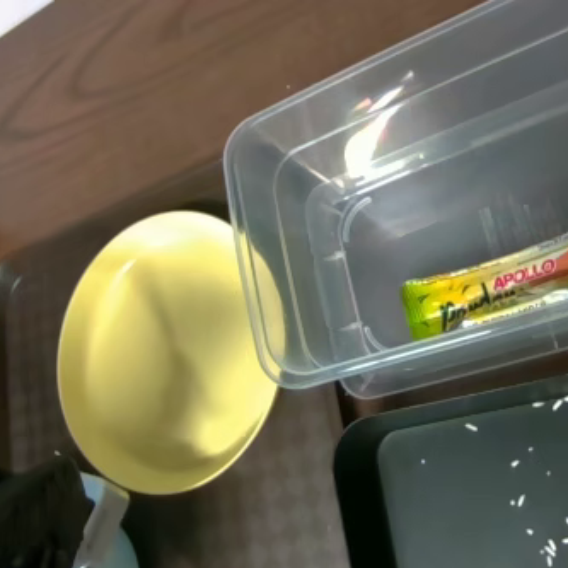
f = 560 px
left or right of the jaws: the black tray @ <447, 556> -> Right, no doubt.
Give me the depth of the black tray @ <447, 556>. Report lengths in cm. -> Its depth is about 29.3 centimetres.
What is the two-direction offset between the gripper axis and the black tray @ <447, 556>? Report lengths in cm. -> Move 5.1 centimetres to the right and 17.2 centimetres down.
